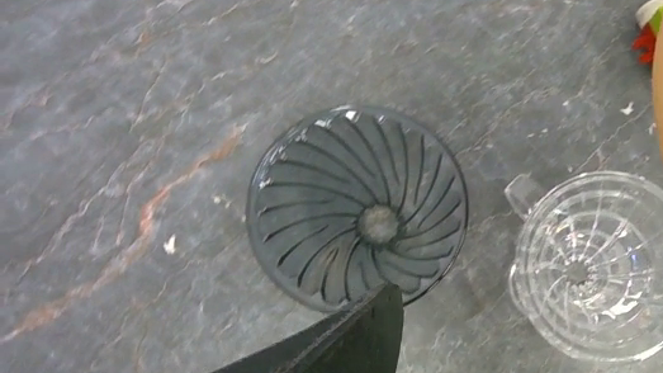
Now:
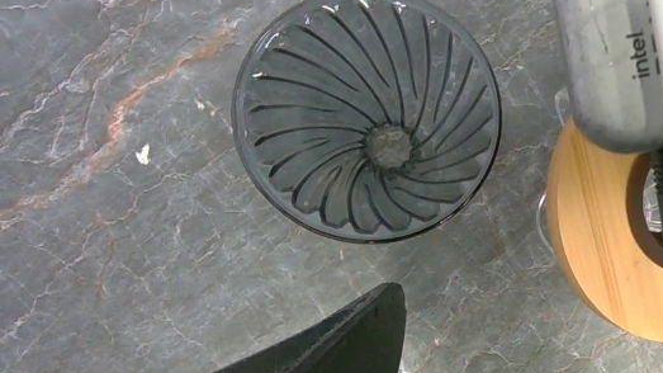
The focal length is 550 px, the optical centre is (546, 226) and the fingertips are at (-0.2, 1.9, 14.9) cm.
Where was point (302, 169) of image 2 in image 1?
[305, 255]
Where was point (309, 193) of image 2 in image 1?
[312, 275]
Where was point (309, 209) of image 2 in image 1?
[312, 291]
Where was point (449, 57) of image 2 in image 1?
[423, 149]
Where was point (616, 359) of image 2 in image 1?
out of view
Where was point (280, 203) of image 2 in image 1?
[288, 288]
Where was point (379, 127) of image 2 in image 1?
[369, 208]
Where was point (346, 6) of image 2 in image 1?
[335, 121]
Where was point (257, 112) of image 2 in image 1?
[267, 213]
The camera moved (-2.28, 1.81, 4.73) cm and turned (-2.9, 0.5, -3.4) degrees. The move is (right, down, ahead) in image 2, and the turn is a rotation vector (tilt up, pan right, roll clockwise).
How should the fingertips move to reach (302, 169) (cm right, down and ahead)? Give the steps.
Same point in image 1: (305, 255)
Lens distortion: small
With the camera's turn undone = (305, 255) rotated by (2.9, -0.5, 3.4) degrees = (299, 213)
Shift in y = 213 - 169 = 44 px
Pixels from centre = 213 - 226 = -13 px
Depth = (focal length * move down - pixels from centre * move ahead) / shift = (550 * 1.81 - (-13) * 4.73) / 44 = (995.5 - (-61.49)) / 44 = 1056.99 / 44 = 24.0 cm
Right of the camera = (x - centre x) * depth / focal length = (302 - 546) * 24.0 / 550 = -10.6 cm
Down from the camera = (y - centre y) * depth / focal length = (169 - 226) * 24.0 / 550 = -2.5 cm
Offset = (right, down, depth) - fingertips = (-10.6, -2.5, 24.0) - (-0.2, 1.9, 14.9) = (-10.4, -4.4, 9.1) cm
Is that point where the fingertips would close? no
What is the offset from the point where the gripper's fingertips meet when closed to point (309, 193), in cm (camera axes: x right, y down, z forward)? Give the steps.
Same point in image 1: (312, 275)
Lens distortion: small
With the camera's turn undone = (312, 275) rotated by (2.9, -0.5, 3.4) degrees = (305, 233)
Shift in y = 233 - 193 = 40 px
Pixels from centre = 233 - 226 = 7 px
Depth = (focal length * move down - pixels from centre * move ahead) / shift = (550 * 1.81 - 7 * 4.73) / 40 = (995.5 - 33.11) / 40 = 962.39 / 40 = 24.1 cm
Right of the camera = (x - centre x) * depth / focal length = (309 - 546) * 24.1 / 550 = -10.4 cm
Down from the camera = (y - centre y) * depth / focal length = (193 - 226) * 24.1 / 550 = -1.4 cm
Offset = (right, down, depth) - fingertips = (-10.4, -1.4, 24.1) - (-0.2, 1.9, 14.9) = (-10.2, -3.3, 9.2) cm
Is that point where the fingertips would close? no
